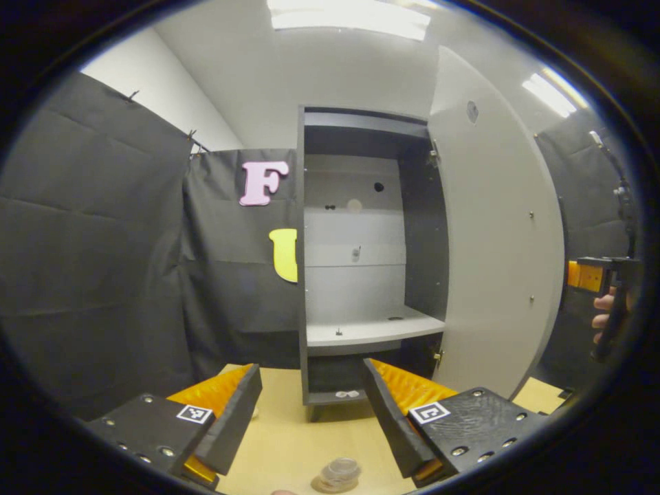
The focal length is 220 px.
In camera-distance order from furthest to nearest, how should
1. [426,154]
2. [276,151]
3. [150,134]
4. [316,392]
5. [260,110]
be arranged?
[260,110] > [276,151] > [150,134] > [426,154] > [316,392]

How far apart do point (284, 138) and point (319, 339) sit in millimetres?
3310

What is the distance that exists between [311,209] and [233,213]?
0.61 m

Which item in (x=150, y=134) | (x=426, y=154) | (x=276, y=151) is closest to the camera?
(x=426, y=154)

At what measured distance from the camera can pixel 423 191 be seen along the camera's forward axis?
2.104 feet

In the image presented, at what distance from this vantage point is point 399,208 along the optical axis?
31.84 inches

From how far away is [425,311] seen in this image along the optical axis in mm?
628

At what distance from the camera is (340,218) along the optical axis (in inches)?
30.74

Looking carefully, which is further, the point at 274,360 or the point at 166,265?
the point at 274,360

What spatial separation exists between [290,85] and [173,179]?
6.091 ft

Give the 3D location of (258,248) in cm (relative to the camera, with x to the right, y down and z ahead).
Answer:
(-38.4, 0.6, 113.2)

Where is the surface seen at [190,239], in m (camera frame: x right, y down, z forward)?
(-0.756, -0.051, 1.019)

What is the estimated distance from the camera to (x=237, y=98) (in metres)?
1.87

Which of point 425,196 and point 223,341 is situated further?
point 223,341

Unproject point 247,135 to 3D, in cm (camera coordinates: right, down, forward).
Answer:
(-119.0, -191.5, 272.9)

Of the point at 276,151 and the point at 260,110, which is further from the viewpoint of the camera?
the point at 260,110

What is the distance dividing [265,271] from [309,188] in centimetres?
56.0

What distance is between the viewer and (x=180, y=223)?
1.01 m

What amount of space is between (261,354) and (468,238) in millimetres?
1129

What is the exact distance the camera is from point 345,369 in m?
0.64

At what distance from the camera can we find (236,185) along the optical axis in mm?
1199

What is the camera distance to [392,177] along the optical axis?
81.3 cm
